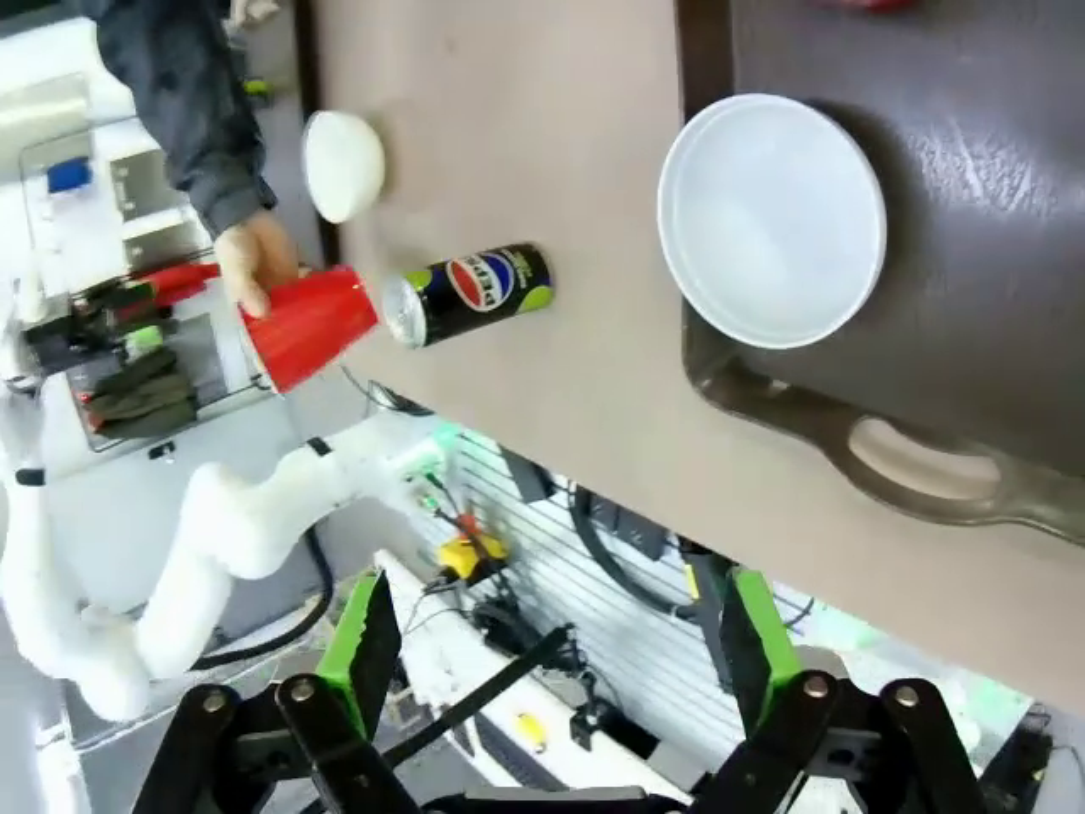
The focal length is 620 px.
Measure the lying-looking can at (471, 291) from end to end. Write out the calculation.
Physical span ~ 12.2 cm
Edges: (384, 320), (546, 267)
Apparent span = sqrt((546 - 384)**2 + (320 - 267)**2) = 170 px
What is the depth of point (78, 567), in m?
3.12
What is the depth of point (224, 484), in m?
0.78
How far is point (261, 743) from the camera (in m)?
0.09
